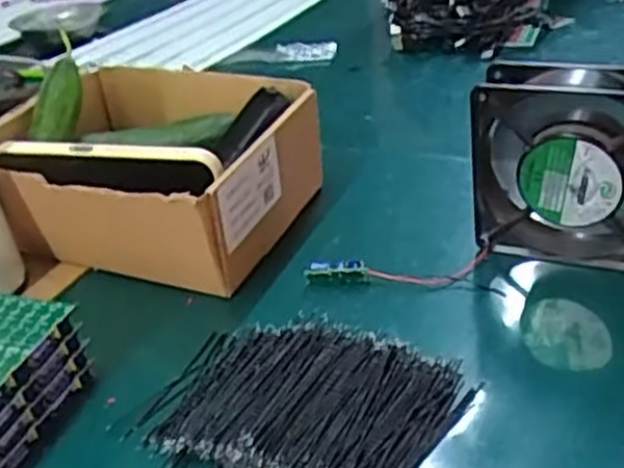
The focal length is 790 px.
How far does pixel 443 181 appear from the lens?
0.60 m

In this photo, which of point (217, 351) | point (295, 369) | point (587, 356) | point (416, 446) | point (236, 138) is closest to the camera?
point (416, 446)

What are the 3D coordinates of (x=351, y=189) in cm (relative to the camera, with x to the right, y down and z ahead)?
(3.1, -3.5, 62.0)

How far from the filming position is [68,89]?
59.8 centimetres

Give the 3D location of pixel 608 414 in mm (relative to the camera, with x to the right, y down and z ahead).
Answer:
(151, 91, 397)

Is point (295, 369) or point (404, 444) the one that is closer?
point (404, 444)

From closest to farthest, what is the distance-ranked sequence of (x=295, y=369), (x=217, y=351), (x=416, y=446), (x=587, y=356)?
(x=416, y=446), (x=295, y=369), (x=217, y=351), (x=587, y=356)

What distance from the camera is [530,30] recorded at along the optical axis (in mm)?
852

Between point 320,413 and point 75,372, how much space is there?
0.15 metres

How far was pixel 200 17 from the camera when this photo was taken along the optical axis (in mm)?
1116

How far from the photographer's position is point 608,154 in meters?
0.45

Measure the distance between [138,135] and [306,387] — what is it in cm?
28.7

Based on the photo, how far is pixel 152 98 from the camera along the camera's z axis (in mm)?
658

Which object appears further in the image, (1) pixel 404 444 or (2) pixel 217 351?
(2) pixel 217 351

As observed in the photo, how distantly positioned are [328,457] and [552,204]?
8.34 inches

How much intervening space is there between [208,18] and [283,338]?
0.76 m

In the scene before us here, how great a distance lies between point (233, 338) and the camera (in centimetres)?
48.3

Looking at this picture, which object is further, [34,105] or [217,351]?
[34,105]

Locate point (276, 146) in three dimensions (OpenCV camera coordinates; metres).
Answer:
(-0.025, -0.060, 0.539)

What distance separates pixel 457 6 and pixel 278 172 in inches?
14.73

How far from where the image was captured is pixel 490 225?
517mm

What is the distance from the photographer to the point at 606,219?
0.48 metres

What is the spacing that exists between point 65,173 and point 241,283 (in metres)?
0.14
